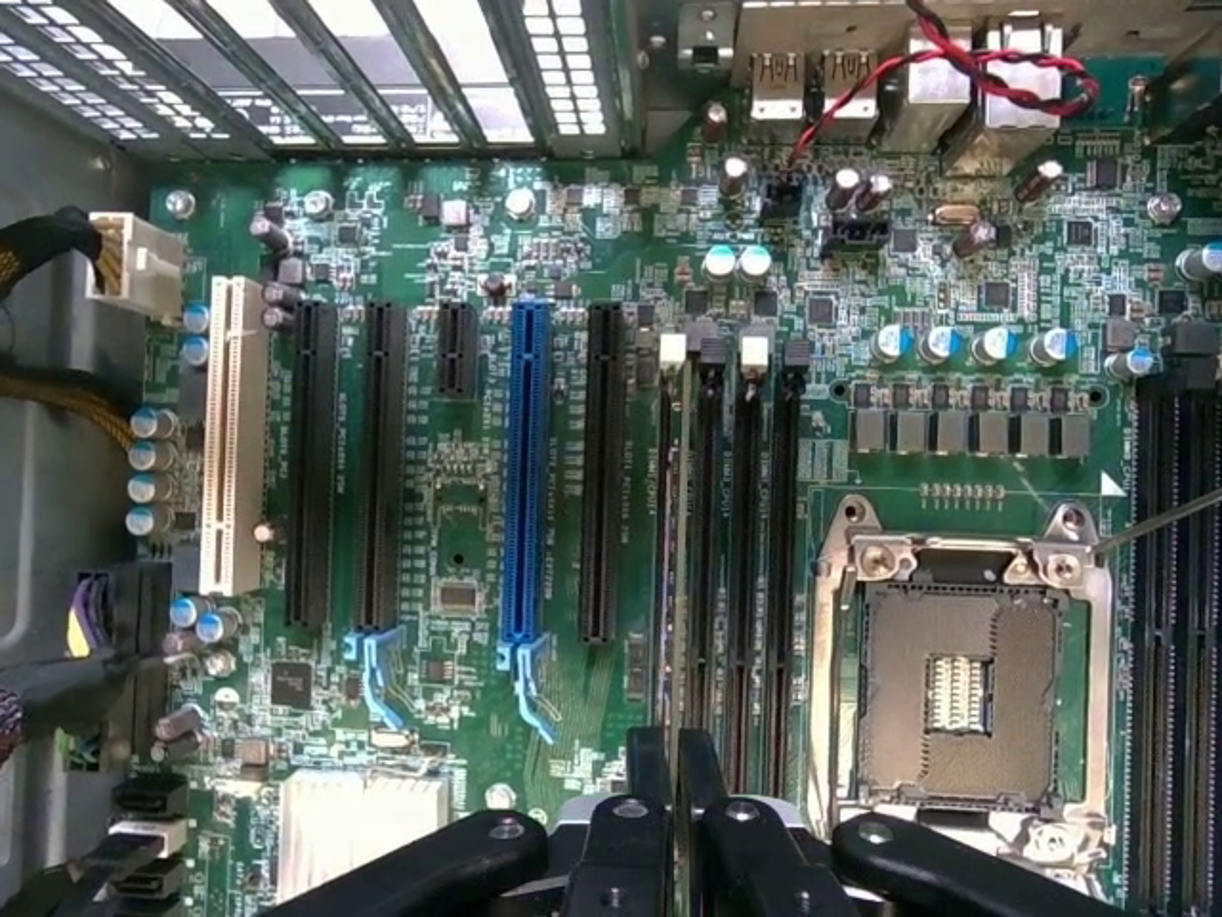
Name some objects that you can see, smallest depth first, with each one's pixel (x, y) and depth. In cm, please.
1. white power connector: [144, 270]; 19.7 cm
2. black memory slot: [606, 369]; 19.9 cm
3. white expansion slot: [233, 470]; 19.9 cm
4. black memory slot: [747, 415]; 20.0 cm
5. black memory slot: [783, 493]; 20.0 cm
6. green motherboard: [909, 348]; 20.0 cm
7. blue expansion slot: [529, 362]; 20.1 cm
8. silver heatsink: [331, 824]; 20.2 cm
9. black memory slot: [707, 532]; 20.2 cm
10. black memory slot: [665, 484]; 20.4 cm
11. black memory slot: [384, 421]; 20.5 cm
12. black memory slot: [312, 434]; 20.6 cm

